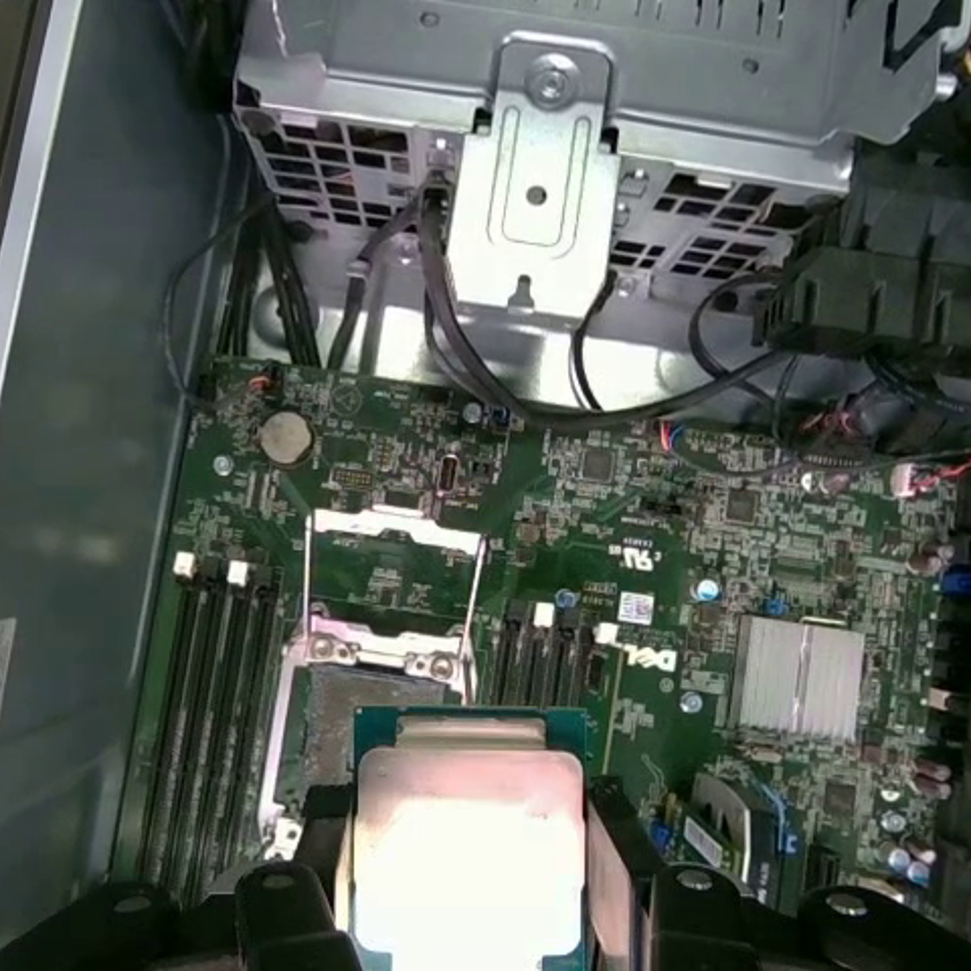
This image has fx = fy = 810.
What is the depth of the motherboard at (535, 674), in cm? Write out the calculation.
Physical size ≈ 30.0 cm
Edge pixels: (154, 620), (923, 731)
Apparent size = sqrt((923 - 154)^2 + (731 - 620)^2) = 777 px
Depth = focal length * physical size / apparent size = 810 * 30.0 / 777 = 31.3 cm
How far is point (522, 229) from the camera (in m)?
0.241
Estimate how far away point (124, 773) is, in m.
0.309
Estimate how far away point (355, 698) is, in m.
0.307
